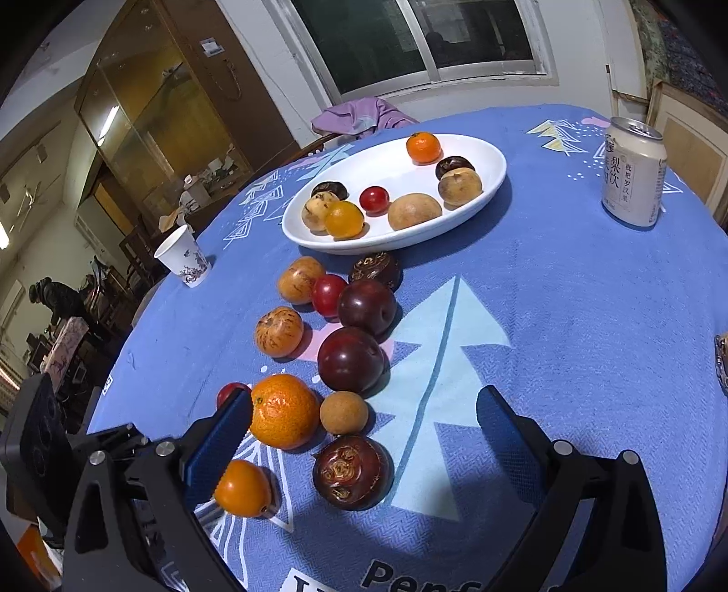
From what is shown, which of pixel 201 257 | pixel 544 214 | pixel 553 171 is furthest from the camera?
pixel 201 257

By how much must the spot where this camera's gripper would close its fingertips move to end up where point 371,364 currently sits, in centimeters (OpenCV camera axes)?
(0.2, -0.6, 2.9)

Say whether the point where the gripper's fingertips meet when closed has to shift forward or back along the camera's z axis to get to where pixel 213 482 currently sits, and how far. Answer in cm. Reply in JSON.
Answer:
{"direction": "back", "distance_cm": 6.0}

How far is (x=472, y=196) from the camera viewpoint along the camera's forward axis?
21.8cm

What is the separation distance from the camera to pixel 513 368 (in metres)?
0.144

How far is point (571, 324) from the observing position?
0.143 metres

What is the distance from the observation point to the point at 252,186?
0.617 metres

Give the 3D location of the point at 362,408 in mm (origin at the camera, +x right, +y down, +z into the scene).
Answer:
(-2, 54, 148)

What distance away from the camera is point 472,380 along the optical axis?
0.492 ft

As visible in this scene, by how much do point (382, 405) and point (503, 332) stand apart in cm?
8.7

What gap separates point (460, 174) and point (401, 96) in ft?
4.092

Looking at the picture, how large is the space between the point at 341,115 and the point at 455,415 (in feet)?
3.926

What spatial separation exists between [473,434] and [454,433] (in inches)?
0.41

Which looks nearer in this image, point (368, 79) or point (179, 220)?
point (368, 79)

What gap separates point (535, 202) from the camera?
0.222 metres

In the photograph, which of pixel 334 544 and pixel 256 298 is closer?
pixel 334 544

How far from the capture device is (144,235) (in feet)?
4.648

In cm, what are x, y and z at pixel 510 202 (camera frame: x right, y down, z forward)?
(14.2, -10.6, 23.5)

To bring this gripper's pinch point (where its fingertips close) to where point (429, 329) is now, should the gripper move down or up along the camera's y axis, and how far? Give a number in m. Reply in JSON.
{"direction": "up", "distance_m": 0.024}

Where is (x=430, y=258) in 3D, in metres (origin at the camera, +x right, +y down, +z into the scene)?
(0.054, -0.043, 0.226)

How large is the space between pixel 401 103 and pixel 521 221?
4.127 feet

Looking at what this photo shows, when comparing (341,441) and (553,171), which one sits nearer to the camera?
(341,441)

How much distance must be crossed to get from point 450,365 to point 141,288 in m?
2.372

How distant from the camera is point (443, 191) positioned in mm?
228

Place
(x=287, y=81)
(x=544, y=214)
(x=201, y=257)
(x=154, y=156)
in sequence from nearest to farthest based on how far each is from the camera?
(x=544, y=214) < (x=201, y=257) < (x=287, y=81) < (x=154, y=156)

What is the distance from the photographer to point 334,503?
11.8 cm

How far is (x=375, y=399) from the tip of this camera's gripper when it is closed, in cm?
4.1
